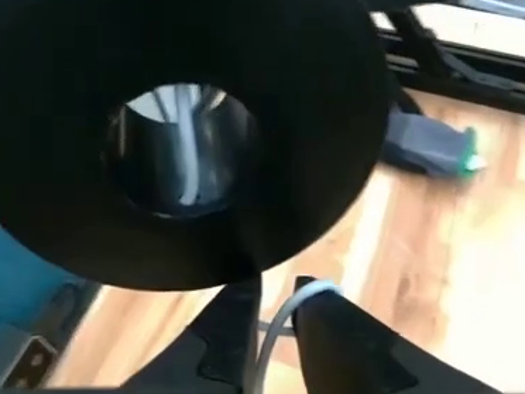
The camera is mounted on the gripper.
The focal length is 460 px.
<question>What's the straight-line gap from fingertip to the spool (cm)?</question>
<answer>Around 6.9 cm</answer>
